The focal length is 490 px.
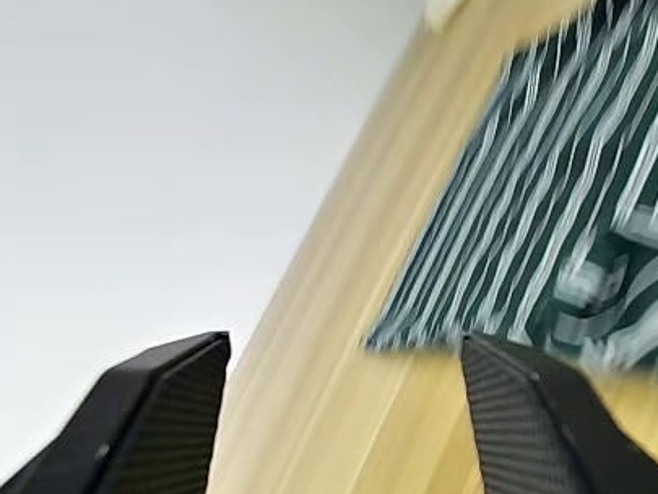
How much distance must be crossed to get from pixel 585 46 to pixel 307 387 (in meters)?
0.36

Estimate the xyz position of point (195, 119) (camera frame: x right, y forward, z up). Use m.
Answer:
(-0.184, 0.697, 0.174)

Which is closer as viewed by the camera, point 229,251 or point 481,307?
point 481,307

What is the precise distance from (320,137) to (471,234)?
0.45m

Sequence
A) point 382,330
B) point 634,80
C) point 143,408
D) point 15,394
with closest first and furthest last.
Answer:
point 143,408 < point 634,80 < point 382,330 < point 15,394

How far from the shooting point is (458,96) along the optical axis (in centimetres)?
54.2

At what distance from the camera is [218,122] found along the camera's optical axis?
0.71 metres

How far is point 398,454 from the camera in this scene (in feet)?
0.92

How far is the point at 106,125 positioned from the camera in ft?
2.14

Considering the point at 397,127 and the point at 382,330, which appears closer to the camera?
the point at 382,330

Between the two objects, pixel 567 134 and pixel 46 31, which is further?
pixel 46 31

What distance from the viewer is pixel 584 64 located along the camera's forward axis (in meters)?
0.34

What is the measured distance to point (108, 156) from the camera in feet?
2.14

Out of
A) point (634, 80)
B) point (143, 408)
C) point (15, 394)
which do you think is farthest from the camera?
point (15, 394)

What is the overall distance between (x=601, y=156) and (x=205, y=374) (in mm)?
260

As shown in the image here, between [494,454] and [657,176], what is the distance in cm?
19.6

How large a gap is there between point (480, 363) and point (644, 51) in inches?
11.28

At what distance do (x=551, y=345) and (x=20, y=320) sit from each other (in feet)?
2.00

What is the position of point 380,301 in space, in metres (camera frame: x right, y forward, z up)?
(0.046, 0.430, -0.049)

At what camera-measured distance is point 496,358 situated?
0.262 feet

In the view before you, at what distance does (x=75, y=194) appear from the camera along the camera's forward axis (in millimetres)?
633

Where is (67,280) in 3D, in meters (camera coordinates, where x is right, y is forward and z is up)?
(-0.329, 0.622, -0.043)

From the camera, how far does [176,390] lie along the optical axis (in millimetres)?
74
